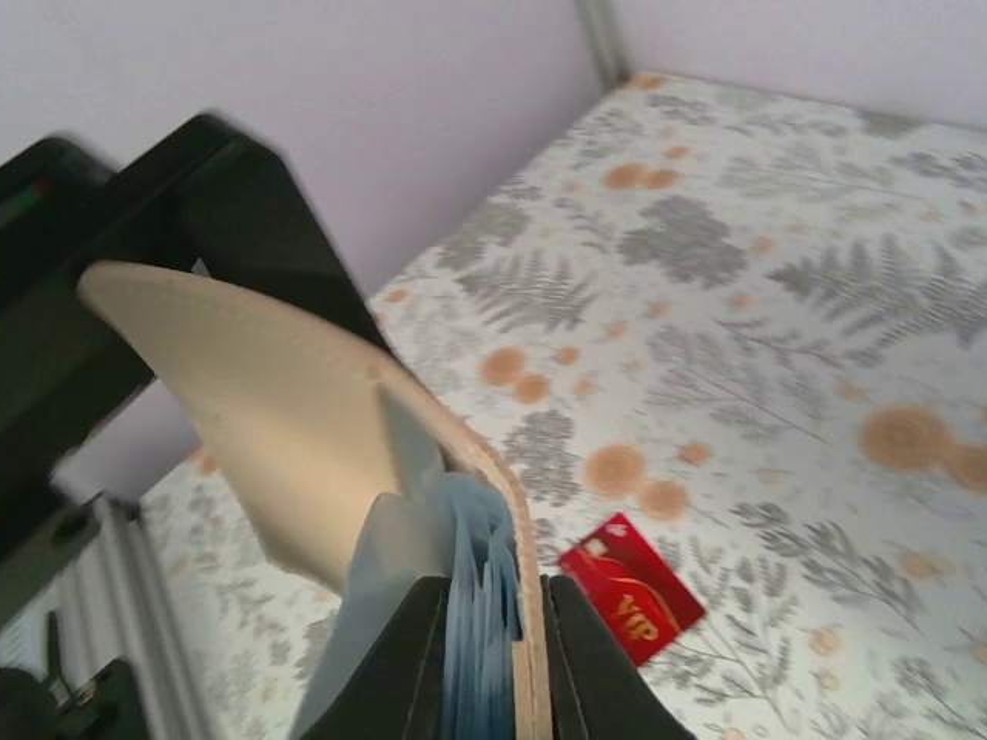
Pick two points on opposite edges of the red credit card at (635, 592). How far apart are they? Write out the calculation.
Real span: about 7.8 cm
Opposite edges: (591, 535), (671, 638)
Span in the image = sqrt((671 - 591)^2 + (638 - 535)^2) = 130 px
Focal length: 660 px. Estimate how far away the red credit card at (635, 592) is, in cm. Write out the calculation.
Distance = focal length * real span / span in the image = 660 * 7.8 / 130 = 39.6 cm
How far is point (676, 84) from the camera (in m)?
0.70
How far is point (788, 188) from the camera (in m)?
0.54
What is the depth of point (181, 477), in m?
0.64
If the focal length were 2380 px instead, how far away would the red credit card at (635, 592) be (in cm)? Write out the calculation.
Distance = focal length * real span / span in the image = 2380 * 7.8 / 130 = 142.8 cm
